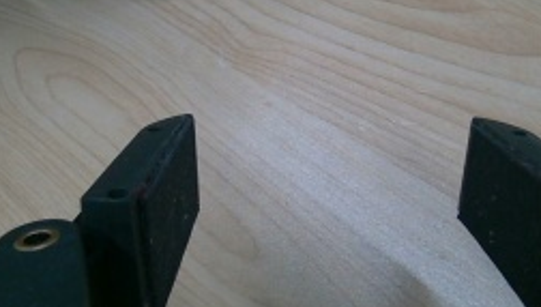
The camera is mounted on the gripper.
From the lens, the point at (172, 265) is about 0.086 metres away.
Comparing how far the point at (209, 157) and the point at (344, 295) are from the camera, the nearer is the point at (344, 295).
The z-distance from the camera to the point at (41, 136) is 0.156 metres.
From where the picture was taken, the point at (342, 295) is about 0.120 metres away.
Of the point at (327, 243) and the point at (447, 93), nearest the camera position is the point at (327, 243).
